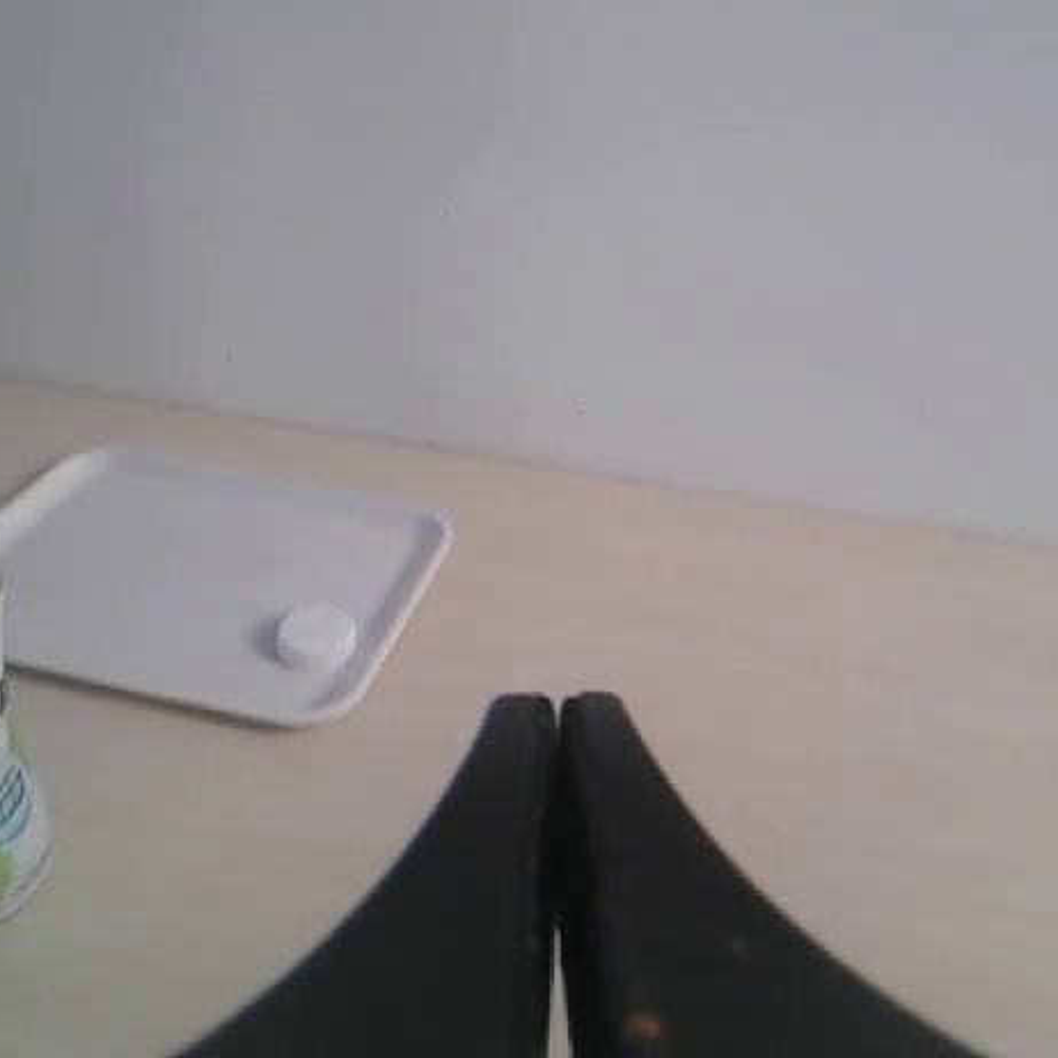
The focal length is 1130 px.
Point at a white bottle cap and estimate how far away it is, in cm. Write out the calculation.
Position in the image: (317, 635)
Edges: (278, 638), (356, 638)
Apparent size = 356 - 278 = 78 px
Actual size ~ 4.1 cm
Depth = focal length * actual size / apparent size = 1130 * 4.1 / 78 = 59.4 cm
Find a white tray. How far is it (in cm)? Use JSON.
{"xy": [154, 566], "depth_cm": 65.1}
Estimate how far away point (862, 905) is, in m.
0.487
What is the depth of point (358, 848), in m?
0.494
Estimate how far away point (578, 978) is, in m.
0.092
